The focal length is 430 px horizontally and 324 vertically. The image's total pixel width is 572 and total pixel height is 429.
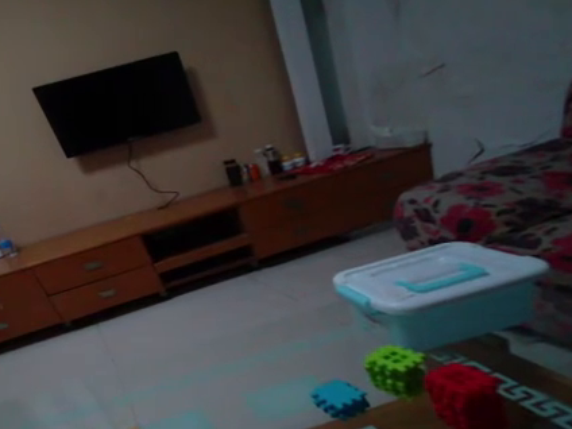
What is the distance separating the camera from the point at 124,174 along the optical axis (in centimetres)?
222.1

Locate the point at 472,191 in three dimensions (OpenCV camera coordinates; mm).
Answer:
(459, -67, 1397)

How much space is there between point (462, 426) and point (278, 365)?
83.7cm

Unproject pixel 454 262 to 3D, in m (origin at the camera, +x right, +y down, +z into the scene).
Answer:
(0.251, 0.109, 0.803)

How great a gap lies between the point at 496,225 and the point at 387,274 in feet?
1.981

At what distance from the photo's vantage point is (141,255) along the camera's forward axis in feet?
6.346

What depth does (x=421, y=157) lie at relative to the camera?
2.765m

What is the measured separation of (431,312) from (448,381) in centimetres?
17.3

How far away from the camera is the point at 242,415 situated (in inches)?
42.99

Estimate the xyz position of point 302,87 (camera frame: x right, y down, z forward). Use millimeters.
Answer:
(41, -852, 2523)

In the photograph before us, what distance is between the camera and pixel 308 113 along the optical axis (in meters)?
2.567

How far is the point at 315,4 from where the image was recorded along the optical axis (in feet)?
8.366

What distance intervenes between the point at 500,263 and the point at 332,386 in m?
0.360

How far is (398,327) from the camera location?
0.701 meters

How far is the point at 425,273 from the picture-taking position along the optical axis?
0.776 m

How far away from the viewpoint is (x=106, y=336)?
176.6 cm
